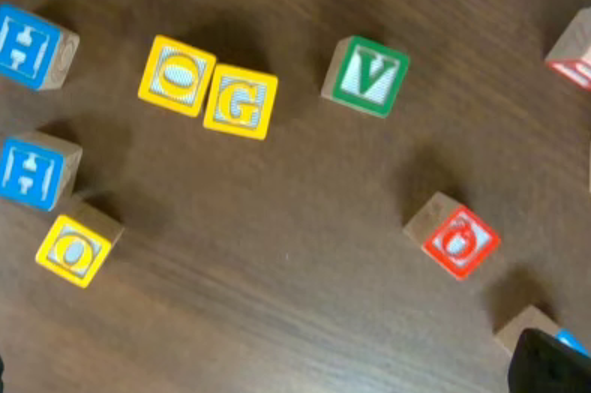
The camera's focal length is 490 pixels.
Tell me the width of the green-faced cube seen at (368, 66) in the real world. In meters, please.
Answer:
0.035 m
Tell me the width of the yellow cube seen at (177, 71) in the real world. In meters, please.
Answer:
0.030 m
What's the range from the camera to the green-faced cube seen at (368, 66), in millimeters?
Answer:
233 mm
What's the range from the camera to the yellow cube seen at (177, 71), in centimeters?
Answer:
23.1 cm
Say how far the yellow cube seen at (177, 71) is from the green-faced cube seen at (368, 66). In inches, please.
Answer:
3.6 in
